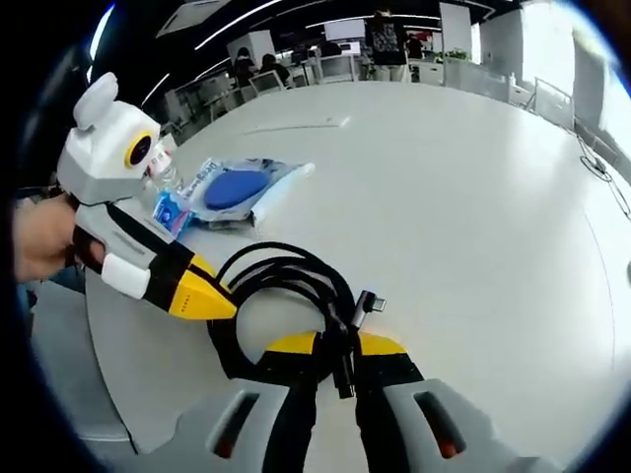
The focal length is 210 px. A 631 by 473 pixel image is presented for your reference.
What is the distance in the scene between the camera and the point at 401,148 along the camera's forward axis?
0.255m

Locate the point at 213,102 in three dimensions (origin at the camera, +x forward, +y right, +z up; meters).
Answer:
(3.255, -2.589, 3.049)

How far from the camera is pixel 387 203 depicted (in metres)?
0.191

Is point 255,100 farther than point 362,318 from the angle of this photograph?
Yes

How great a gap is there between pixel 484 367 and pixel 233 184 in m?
0.318

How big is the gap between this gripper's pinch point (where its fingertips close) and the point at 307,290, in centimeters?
3.9

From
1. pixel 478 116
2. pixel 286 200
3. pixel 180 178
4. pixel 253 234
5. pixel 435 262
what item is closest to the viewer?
pixel 435 262

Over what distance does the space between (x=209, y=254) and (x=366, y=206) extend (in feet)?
0.548

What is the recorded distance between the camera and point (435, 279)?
5.35 inches

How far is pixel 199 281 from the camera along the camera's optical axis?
11.2 centimetres

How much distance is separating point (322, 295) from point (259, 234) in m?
0.097

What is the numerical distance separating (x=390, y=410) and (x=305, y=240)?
14.9 cm

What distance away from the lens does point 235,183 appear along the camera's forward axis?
24.7 centimetres

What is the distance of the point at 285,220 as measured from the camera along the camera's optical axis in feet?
0.656

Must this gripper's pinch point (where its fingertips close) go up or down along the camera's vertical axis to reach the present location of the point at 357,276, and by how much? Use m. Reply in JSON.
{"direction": "up", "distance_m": 0.030}

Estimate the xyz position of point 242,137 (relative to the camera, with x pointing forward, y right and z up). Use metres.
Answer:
(0.416, -0.212, 0.248)

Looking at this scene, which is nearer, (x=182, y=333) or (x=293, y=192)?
(x=182, y=333)

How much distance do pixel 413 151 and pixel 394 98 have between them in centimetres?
33.6

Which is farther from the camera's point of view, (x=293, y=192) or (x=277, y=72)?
(x=277, y=72)

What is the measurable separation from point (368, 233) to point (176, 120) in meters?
5.578

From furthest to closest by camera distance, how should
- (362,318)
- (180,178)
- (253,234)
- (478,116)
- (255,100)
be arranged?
1. (255,100)
2. (478,116)
3. (180,178)
4. (253,234)
5. (362,318)

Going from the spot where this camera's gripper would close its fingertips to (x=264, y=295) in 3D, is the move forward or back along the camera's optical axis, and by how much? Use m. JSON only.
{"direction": "forward", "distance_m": 0.025}

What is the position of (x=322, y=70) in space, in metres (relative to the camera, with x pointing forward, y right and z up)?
(1.887, -0.105, 2.078)

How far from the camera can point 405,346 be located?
0.112m

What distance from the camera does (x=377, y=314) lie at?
129 millimetres

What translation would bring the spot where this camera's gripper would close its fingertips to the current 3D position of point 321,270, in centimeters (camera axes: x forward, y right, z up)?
(2.1, -1.8, 3.5)

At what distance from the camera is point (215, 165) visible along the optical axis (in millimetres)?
295
